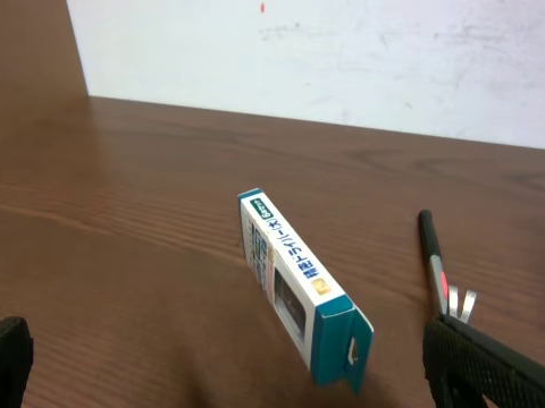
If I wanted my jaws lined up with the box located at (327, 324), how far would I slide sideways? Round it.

right 5 cm

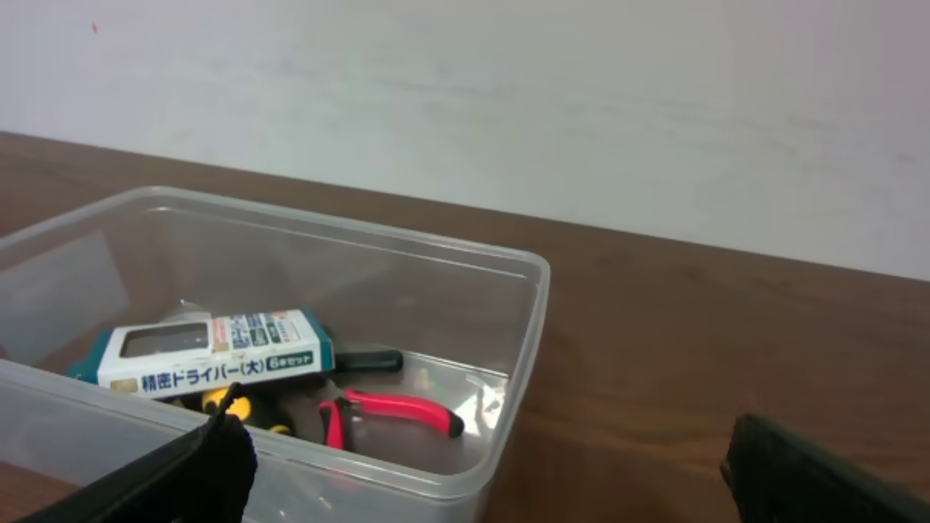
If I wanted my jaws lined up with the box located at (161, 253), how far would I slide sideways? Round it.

left 25 cm

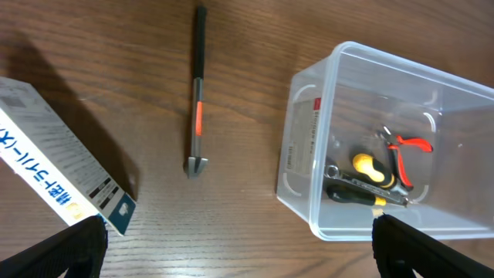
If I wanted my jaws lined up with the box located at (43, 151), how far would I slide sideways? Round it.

left 14 cm

